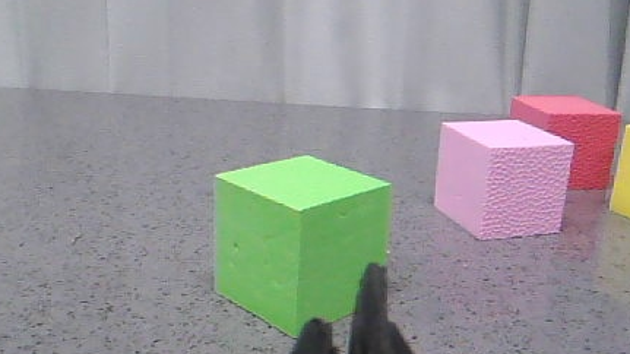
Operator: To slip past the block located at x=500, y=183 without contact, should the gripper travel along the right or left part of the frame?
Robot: Left
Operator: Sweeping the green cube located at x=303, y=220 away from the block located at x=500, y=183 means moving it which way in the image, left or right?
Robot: Left
